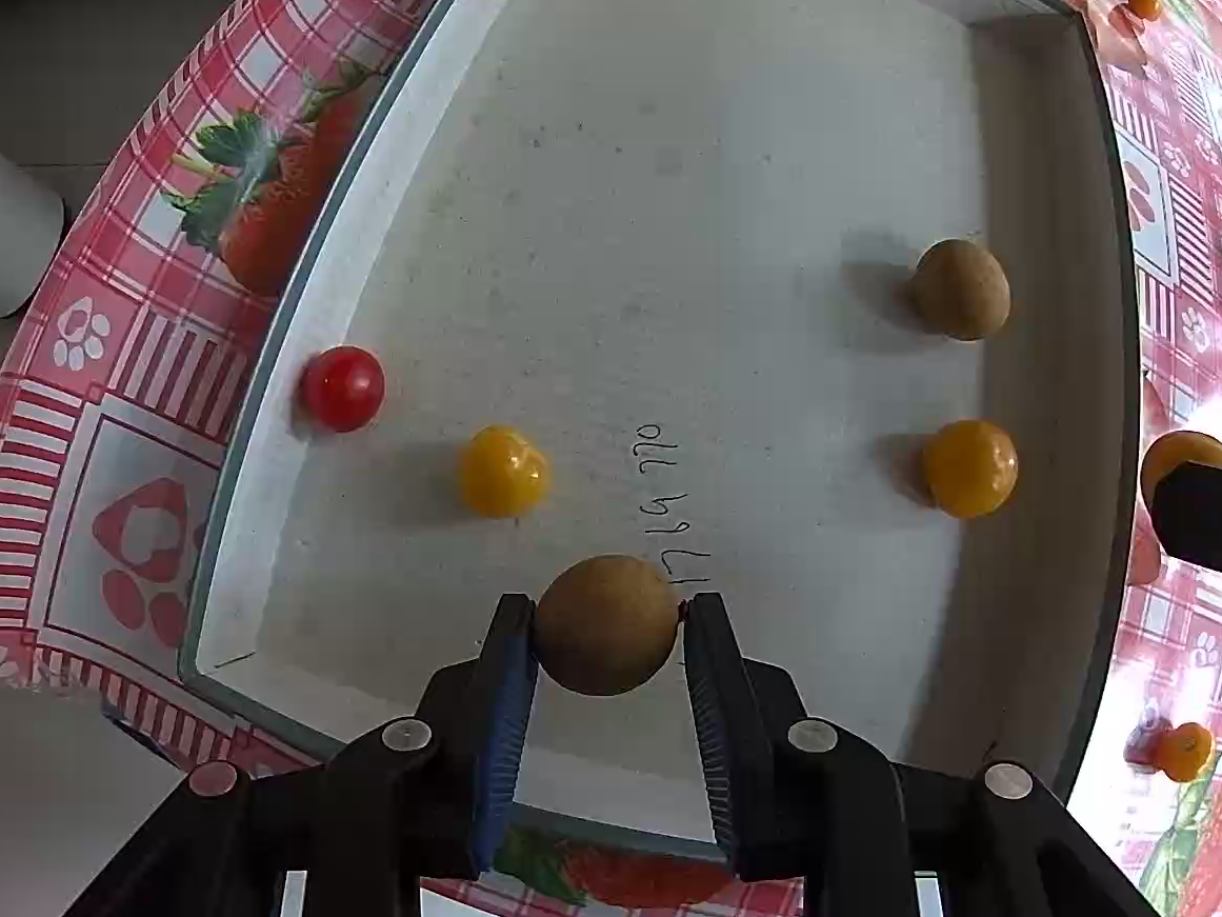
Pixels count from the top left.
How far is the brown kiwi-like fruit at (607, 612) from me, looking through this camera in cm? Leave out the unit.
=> 10.7
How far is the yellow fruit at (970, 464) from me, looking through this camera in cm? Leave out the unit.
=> 13.9
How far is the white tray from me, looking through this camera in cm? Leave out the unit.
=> 16.8
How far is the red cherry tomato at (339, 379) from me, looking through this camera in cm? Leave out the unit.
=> 14.0
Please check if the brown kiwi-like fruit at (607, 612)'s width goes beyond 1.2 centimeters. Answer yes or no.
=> yes
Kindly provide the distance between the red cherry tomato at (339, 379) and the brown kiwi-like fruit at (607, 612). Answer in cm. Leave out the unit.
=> 8.2
